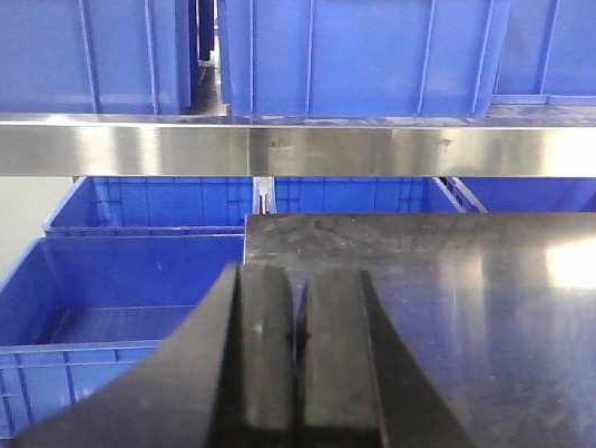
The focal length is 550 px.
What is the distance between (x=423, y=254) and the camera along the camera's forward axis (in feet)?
1.839

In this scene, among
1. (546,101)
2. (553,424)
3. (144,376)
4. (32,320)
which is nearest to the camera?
(144,376)

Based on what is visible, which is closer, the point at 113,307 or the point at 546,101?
the point at 546,101

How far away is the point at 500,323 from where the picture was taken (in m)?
0.467

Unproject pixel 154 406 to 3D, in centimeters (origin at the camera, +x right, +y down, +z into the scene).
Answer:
(-1.7, 2.2, 6.8)

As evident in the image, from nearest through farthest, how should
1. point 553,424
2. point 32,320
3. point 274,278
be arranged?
point 274,278
point 553,424
point 32,320

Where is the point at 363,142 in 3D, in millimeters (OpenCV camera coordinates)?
(71, -88, 587)

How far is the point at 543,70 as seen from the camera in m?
0.731

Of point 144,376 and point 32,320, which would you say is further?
point 32,320

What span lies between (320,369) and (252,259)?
1.512 feet

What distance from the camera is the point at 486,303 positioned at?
491 mm

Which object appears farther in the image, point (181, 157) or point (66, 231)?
point (66, 231)

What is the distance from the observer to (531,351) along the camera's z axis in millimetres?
437

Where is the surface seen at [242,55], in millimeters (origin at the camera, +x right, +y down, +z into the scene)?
(-64, -194, 616)

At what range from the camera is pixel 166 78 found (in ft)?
2.035

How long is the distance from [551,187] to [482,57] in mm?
660

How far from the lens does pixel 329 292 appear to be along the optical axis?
4.12 inches

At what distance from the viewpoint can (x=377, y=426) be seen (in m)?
0.073

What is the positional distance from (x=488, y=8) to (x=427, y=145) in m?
0.172

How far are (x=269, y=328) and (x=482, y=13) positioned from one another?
607 millimetres

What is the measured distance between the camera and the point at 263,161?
590mm

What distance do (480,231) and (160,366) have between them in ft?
1.884

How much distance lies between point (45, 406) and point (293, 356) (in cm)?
88.5
